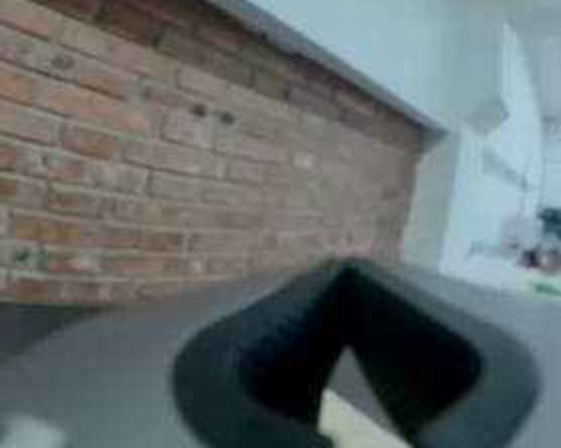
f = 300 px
Query: Of the spot at pixel x=182, y=237 and the spot at pixel x=428, y=174, which is a longer way from the camera? Reply in plain English.
Result: The spot at pixel x=428, y=174 is the more distant one.
Query: Not the pixel distance, the real one: how far is the spot at pixel x=483, y=142 from the spot at pixel x=71, y=154? Reply in plain English.
Result: That's roughly 1758 mm.
Query: Which is at less depth: the spot at pixel x=410, y=257 or the spot at pixel x=71, y=154? Reply in plain English.
Result: The nearer one is the spot at pixel x=71, y=154.
Query: Is the spot at pixel x=499, y=97 set back farther from the camera than the spot at pixel x=483, y=142?
Result: No.
Query: Tell me the distance between the spot at pixel x=499, y=97 and the spot at pixel x=166, y=118. Reply in plain English.
Result: About 1312 mm.
Query: From the viewpoint of this shot, is the spot at pixel x=166, y=118 under 900 mm away?
Result: Yes.
Query: how far is the spot at pixel x=428, y=174 from the spot at pixel x=410, y=257 in real life
Reply in plain English.
Result: That's roughly 405 mm.
